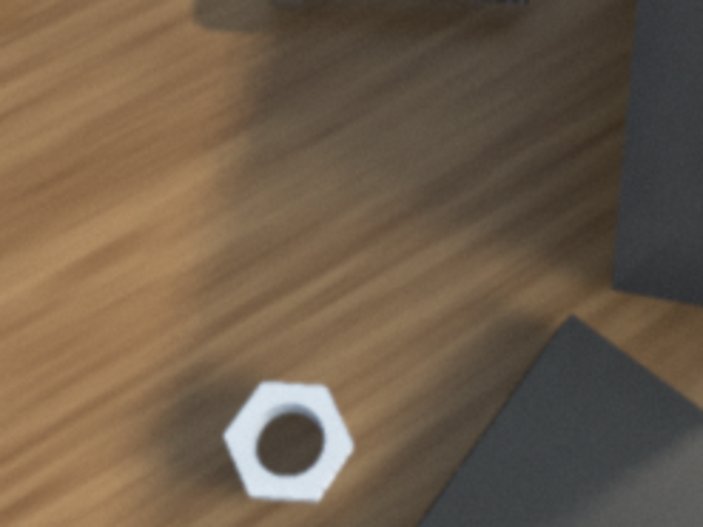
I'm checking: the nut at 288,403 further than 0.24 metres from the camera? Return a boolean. false
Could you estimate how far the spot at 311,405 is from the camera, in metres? 0.157 metres
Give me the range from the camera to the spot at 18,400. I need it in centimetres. 16.7 centimetres
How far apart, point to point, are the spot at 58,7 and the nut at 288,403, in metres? 0.101 metres
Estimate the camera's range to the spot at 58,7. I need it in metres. 0.193 metres
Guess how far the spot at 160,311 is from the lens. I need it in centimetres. 17.2 centimetres
